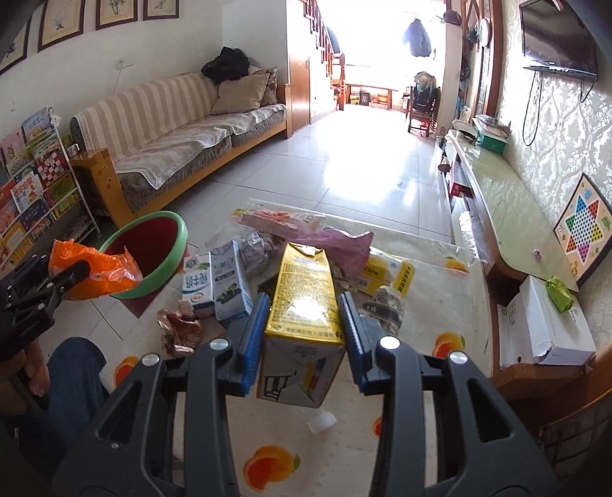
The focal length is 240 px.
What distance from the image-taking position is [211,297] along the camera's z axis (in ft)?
1.031

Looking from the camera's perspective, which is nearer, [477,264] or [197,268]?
[197,268]

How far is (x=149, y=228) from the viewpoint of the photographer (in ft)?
1.645

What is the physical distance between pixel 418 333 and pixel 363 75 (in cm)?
474.2

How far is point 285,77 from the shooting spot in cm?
192.2

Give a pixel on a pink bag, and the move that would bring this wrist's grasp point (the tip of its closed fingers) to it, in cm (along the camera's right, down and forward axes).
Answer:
(340,245), offset (5.1, -2.8, 20.4)

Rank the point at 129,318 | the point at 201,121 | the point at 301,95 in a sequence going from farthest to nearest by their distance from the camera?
the point at 301,95
the point at 201,121
the point at 129,318

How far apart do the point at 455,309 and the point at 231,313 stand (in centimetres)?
35.0

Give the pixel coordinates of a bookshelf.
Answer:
(34,184)

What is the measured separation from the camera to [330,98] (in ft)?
10.288

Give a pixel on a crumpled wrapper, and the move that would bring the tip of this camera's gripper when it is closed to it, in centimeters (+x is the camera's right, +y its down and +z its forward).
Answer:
(180, 329), offset (-17.0, 8.6, 14.3)

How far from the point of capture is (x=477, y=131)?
1.250 meters

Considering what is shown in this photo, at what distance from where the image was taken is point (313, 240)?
0.350 meters

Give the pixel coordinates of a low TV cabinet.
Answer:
(509, 207)

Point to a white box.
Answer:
(547,329)

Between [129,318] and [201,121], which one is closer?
[129,318]

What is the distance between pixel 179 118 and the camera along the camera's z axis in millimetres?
1536

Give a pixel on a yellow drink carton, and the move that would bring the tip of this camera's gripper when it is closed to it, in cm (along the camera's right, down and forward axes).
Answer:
(302, 306), offset (-0.2, -0.4, -2.0)

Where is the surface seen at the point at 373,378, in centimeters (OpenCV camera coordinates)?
(2.1, 4.2, 6.0)

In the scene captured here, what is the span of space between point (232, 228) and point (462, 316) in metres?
0.478

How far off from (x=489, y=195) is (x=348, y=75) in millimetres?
4220

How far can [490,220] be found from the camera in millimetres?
584

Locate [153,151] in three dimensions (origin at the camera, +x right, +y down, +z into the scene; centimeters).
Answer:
(-92.5, -53.6, 115.1)
